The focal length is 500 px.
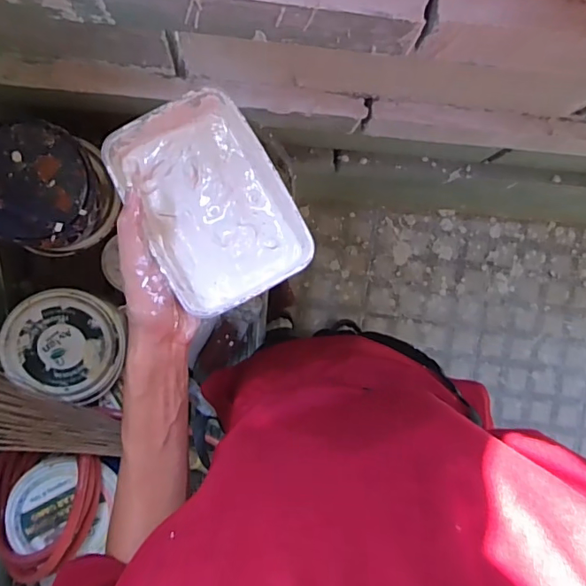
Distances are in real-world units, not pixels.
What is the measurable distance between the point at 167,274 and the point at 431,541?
0.845 ft

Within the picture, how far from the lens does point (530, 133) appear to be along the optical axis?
807mm

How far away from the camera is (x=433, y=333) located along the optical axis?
5.229 ft

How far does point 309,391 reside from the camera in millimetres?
492

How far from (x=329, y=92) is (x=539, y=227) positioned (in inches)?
45.37

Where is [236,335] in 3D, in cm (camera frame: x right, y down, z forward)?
(-10.9, 8.3, 96.6)

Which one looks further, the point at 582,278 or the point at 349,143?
the point at 582,278

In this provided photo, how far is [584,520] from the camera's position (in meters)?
0.237

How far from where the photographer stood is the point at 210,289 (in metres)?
0.417

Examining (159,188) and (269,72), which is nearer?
(159,188)

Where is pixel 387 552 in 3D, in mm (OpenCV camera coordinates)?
(46, 128, 246)

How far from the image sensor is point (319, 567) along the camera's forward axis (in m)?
0.244

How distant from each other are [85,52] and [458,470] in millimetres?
685

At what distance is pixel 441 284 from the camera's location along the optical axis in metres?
1.605

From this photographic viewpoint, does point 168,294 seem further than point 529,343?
No

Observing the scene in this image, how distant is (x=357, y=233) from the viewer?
157.2 centimetres

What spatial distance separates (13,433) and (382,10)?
0.674 meters

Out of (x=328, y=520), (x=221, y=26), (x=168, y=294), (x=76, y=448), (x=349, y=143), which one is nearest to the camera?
(x=328, y=520)

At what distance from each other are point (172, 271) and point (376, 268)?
124.5 cm

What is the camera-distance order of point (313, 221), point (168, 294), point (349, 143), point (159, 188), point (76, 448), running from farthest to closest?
point (313, 221) → point (349, 143) → point (76, 448) → point (159, 188) → point (168, 294)

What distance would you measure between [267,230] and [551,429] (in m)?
1.556

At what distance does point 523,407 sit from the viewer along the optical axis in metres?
1.625

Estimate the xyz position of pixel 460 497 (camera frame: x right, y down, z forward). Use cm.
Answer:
(9.2, 11.2, 27.4)
